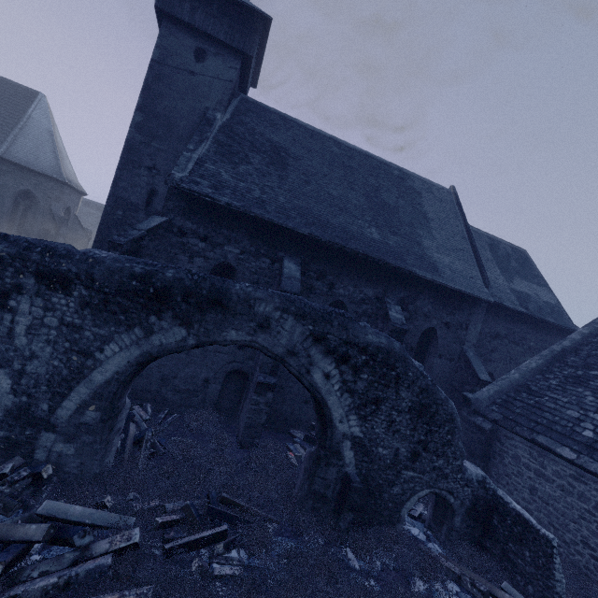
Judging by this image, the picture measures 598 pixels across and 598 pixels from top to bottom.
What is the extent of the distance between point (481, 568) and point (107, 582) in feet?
24.6

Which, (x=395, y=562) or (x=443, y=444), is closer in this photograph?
(x=395, y=562)

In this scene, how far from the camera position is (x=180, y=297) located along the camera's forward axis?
5.91 m

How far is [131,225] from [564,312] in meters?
20.9

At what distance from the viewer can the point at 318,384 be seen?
21.4ft

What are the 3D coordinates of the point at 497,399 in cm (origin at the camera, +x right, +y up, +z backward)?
(732, -370, -1102)

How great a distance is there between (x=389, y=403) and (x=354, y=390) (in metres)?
0.91

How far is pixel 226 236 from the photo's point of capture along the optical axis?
1008cm

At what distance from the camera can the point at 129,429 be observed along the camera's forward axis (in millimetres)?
7488

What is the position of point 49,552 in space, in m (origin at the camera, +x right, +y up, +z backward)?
(-3.83, -3.90, -4.59)

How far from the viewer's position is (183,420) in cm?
933

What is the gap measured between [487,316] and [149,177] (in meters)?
15.5

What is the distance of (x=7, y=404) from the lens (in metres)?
5.46

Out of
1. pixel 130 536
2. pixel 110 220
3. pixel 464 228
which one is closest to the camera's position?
pixel 130 536

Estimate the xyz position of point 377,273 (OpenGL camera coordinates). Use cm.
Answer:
(307, 100, -1163)

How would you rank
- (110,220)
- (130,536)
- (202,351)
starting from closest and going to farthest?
1. (130,536)
2. (202,351)
3. (110,220)

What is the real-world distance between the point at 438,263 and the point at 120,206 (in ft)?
42.7

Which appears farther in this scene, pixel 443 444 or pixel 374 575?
pixel 443 444

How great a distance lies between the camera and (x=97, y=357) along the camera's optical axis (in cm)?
573

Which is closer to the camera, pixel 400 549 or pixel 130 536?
pixel 130 536

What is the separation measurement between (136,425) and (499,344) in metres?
14.9

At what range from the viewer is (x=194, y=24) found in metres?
11.5

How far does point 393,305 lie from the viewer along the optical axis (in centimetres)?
1155
